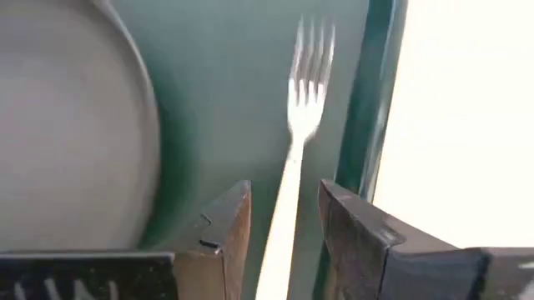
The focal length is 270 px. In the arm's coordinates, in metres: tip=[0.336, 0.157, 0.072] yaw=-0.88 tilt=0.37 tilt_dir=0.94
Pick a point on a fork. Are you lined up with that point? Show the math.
Fork: at (304, 92)
Going straight down, the gripper lands at: (292, 182)
Gap right in the picture ≈ 0.007 m
Gap up in the picture ≈ 0.055 m
Picture right, in the arm's axes = (cos(yaw), sin(yaw)) = (cos(-0.88), sin(-0.88)) = (0.637, -0.771)
Picture up, in the arm's axes = (-sin(yaw), cos(yaw)) = (0.771, 0.637)
Move = gap right * picture right + gap up * picture up = 0.007 * (0.637, -0.771) + 0.055 * (0.771, 0.637) = (0.047, 0.030) m
Target = tip + move = (0.336, 0.157) + (0.047, 0.030) = (0.383, 0.187) m
Distance to move = sqrt(0.047^2 + 0.030^2) = 0.056 m
Lined up (within 0.02 m)? 0.056 >= 0.02, so no
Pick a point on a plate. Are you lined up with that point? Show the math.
Plate: at (68, 125)
Going straight down, the gripper lands at: (292, 182)
Gap right in the picture ≈ -0.162 m
Gap up in the picture ≈ 0.036 m
Picture right, in the arm's axes = (cos(yaw), sin(yaw)) = (cos(-0.88), sin(-0.88)) = (0.637, -0.771)
Picture up, in the arm's axes = (-sin(yaw), cos(yaw)) = (0.771, 0.637)
Move = gap right * picture right + gap up * picture up = -0.162 * (0.637, -0.771) + 0.036 * (0.771, 0.637) = (-0.075, 0.148) m
Target = tip + move = (0.336, 0.157) + (-0.075, 0.148) = (0.261, 0.305) m
Distance to move = sqrt((-0.075)^2 + 0.148^2) = 0.166 m
Lined up (within 0.02 m)? 0.166 >= 0.02, so no
